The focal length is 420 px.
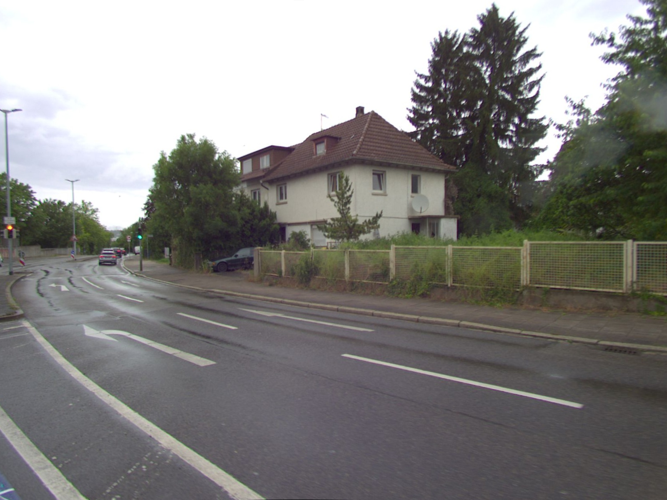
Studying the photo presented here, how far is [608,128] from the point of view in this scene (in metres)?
10.3

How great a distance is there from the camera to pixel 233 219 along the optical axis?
25.1 metres

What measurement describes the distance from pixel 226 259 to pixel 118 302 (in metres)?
12.7

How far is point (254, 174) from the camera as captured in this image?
3115 cm

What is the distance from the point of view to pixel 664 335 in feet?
22.1

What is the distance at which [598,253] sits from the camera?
9.99 meters

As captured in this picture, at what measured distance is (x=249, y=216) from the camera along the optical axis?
2691 cm

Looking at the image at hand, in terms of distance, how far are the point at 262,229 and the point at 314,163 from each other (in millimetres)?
5691

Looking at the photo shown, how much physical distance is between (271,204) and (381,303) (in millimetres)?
20516

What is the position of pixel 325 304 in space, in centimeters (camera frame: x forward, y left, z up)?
(1134, 23, -144)

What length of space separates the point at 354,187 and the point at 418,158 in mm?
5184

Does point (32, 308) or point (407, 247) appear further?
point (407, 247)

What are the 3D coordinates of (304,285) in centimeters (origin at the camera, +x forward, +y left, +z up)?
(1547, 109, -127)

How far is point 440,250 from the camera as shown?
11708 mm

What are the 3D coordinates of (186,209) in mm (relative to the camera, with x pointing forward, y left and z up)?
(27889, 10081, 2717)

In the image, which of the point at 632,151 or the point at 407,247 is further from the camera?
the point at 407,247

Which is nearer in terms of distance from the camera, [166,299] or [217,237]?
[166,299]

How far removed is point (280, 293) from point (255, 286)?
116 inches

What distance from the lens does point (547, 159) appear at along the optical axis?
3203cm

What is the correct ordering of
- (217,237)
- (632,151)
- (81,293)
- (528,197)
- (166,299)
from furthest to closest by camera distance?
1. (528,197)
2. (217,237)
3. (81,293)
4. (166,299)
5. (632,151)

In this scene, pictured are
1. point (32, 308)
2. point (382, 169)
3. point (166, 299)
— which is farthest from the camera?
point (382, 169)

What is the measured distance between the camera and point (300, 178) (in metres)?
26.4

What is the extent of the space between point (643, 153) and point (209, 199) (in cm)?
1960
